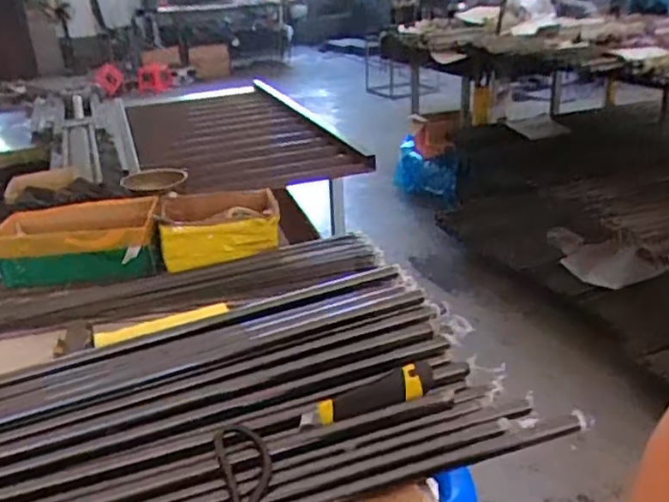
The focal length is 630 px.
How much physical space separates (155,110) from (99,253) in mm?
1291

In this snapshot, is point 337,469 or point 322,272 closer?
point 337,469

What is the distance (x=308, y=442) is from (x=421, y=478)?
0.390 ft

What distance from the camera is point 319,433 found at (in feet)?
2.177

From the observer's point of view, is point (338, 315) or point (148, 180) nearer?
point (338, 315)

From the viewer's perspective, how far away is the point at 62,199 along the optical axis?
1109mm

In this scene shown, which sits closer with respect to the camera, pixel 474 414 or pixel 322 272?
pixel 474 414

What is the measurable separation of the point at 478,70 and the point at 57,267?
1991 mm

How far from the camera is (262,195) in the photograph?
1.163m

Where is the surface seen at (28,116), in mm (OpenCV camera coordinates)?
(-1231, -540, 2454)

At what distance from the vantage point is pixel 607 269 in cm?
232.4

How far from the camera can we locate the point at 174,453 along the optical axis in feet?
2.093

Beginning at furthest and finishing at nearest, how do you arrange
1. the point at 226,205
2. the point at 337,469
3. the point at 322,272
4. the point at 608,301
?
the point at 608,301, the point at 226,205, the point at 322,272, the point at 337,469

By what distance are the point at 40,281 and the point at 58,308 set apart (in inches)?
4.46

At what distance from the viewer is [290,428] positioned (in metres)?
0.675

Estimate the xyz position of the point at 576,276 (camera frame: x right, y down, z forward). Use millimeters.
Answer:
(910, 95, 2417)

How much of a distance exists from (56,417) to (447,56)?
2418 mm

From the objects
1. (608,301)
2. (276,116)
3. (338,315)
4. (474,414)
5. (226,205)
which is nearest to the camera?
(474,414)

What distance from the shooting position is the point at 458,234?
2938 millimetres

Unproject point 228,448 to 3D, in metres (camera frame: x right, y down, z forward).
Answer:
(-0.110, 0.204, 0.643)

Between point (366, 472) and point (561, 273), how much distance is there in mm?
1999

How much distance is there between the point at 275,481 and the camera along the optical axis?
0.620m

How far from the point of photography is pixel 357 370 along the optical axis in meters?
0.729
